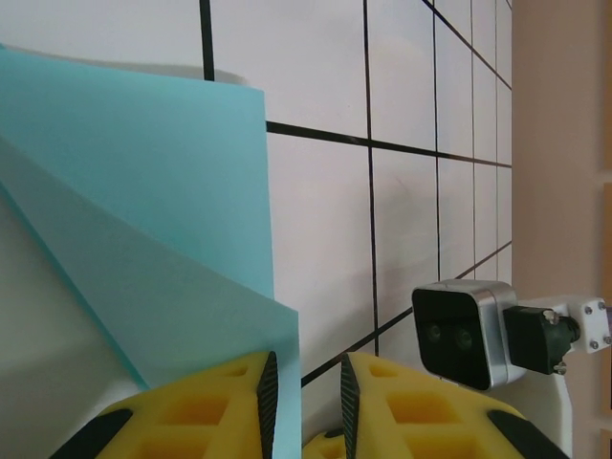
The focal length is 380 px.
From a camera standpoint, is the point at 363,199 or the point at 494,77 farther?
the point at 494,77

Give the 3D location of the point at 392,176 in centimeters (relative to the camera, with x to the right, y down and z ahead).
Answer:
(5.0, -3.1, 21.5)

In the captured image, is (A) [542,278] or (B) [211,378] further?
(A) [542,278]

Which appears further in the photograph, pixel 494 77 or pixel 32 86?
pixel 494 77

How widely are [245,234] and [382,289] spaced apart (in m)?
0.111

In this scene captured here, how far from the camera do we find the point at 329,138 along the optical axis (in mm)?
165

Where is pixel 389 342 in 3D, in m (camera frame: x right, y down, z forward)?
(0.049, 0.064, 0.217)

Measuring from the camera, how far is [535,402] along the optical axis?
0.150 m

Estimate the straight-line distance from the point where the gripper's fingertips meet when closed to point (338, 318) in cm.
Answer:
8.2

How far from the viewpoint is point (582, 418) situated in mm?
545

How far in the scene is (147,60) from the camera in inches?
3.88

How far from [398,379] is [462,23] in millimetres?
341

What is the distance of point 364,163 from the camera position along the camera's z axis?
19.0 cm

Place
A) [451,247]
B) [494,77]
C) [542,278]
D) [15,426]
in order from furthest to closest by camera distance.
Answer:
[542,278] → [494,77] → [451,247] → [15,426]

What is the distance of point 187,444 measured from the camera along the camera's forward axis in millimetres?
58

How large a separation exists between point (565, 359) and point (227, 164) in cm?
62.9

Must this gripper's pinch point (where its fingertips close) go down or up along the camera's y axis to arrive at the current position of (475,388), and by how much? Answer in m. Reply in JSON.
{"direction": "down", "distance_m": 0.031}

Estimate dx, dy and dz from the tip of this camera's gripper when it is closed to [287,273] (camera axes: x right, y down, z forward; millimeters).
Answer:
(-8, -18, 51)

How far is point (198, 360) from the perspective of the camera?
89 mm

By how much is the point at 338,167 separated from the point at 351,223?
0.028 metres

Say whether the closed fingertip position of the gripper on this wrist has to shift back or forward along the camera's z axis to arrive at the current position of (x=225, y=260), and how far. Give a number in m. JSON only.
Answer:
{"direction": "forward", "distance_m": 0.020}

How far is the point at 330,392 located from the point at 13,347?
0.126m

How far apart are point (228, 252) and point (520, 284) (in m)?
0.576

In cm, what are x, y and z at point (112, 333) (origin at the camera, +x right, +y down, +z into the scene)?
(-4.5, 2.4, 8.9)

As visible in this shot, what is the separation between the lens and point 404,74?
0.227 metres

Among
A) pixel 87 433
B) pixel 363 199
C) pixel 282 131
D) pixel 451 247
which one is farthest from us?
pixel 451 247

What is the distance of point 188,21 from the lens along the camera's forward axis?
10.8 cm
